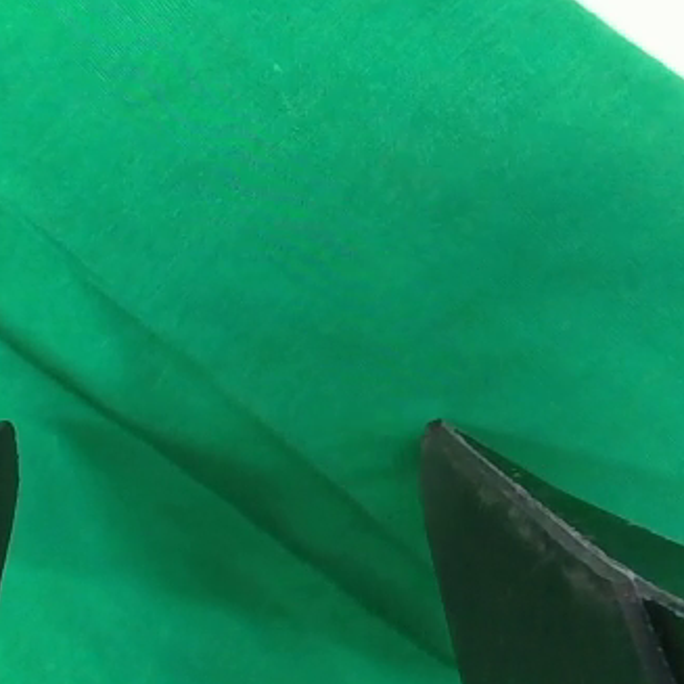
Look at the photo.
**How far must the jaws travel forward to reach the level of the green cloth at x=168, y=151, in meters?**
Close to 0.039 m.

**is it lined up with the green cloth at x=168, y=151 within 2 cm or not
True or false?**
false

